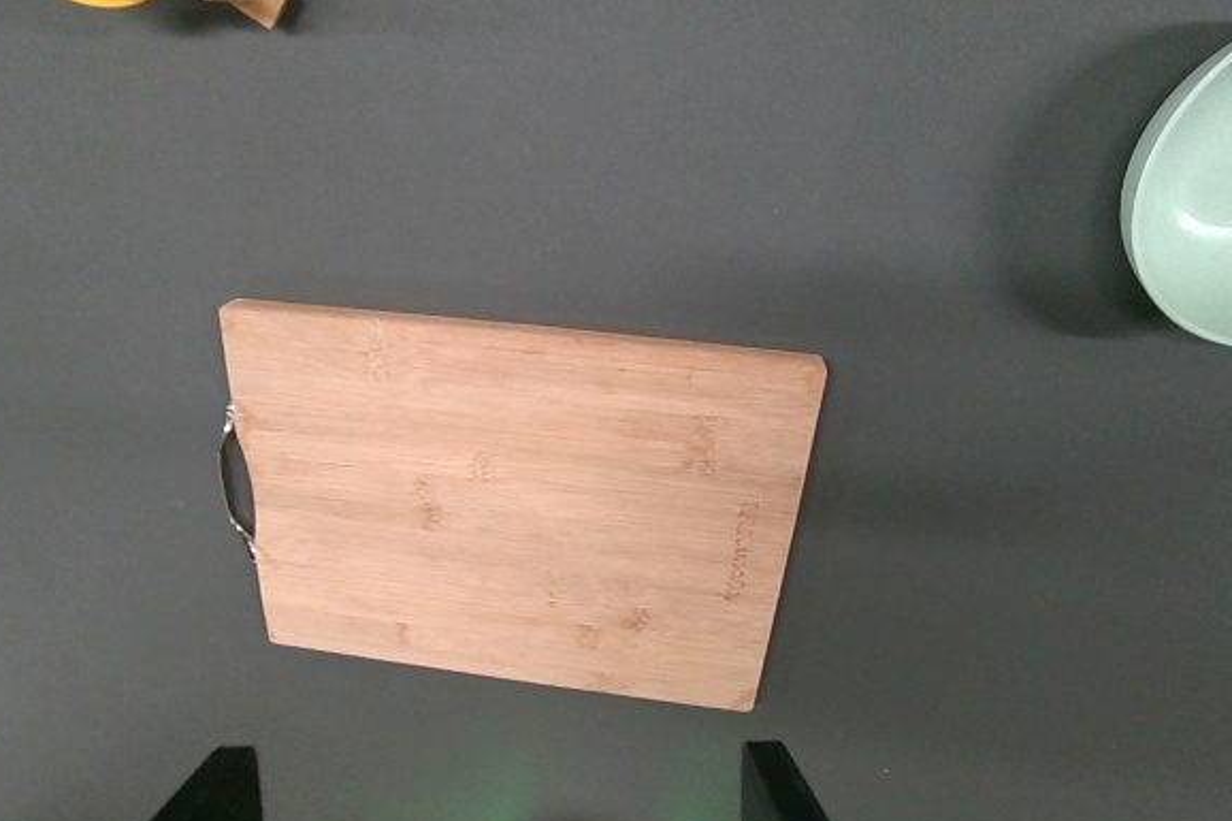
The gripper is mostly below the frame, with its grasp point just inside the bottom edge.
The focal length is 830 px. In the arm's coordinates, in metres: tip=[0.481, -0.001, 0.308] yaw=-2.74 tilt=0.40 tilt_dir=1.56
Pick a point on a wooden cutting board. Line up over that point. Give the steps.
Wooden cutting board: at (519, 508)
Where the gripper would land: (629, 348)
Gap right in the image ≈ -0.064 m
Gap up in the image ≈ -0.100 m
Image right, in the arm's axes = (cos(yaw), sin(yaw)) = (cos(-2.74), sin(-2.74)) = (-0.920, -0.391)
Image up, in the arm's axes = (-sin(yaw), cos(yaw)) = (0.391, -0.920)
Move = gap right · image right + gap up · image up = -0.064 · (-0.920, -0.391) + (-0.100) · (0.391, -0.920) = (0.020, 0.117) m
New position = tip + move = (0.481, -0.001) + (0.020, 0.117) = (0.501, 0.116) m
Distance to move = √(0.020² + 0.117²) = 0.119 m
Lined up to begin with (within 0.02 m)? 0.119 ≥ 0.02, so no
